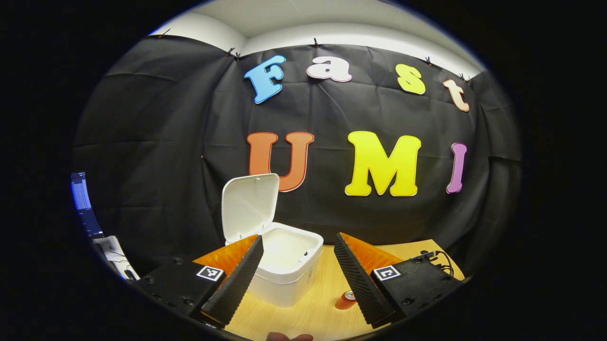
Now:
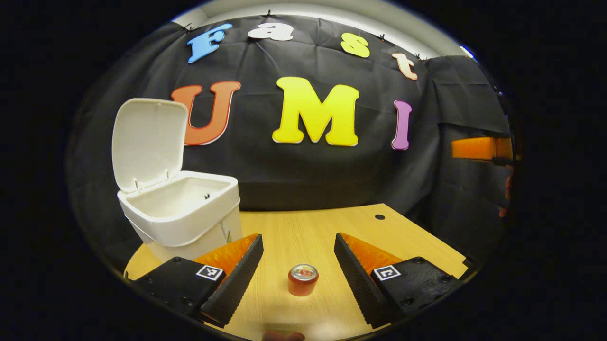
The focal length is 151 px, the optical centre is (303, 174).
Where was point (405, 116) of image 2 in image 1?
[461, 159]
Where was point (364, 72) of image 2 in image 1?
[423, 114]
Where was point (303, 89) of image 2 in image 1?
[372, 145]
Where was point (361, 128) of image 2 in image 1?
[421, 177]
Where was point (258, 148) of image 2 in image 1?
[331, 198]
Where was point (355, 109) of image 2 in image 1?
[417, 160]
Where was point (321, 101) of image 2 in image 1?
[388, 156]
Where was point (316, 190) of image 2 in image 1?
[377, 232]
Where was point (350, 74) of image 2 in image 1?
[411, 119]
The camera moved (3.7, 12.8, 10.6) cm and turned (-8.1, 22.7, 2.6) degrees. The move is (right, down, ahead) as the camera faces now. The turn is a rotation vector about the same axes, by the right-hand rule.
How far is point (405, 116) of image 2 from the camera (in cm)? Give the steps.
Match in image 1: (461, 159)
Lens distortion: too large to triangulate
Depth ≈ 56.9 cm
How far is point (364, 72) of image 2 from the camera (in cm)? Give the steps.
Match in image 1: (423, 114)
Lens distortion: too large to triangulate
Depth ≈ 52.1 cm
